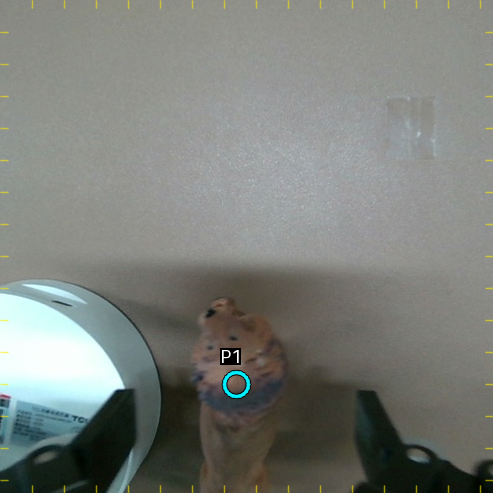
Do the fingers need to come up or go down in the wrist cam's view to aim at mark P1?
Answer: Up.
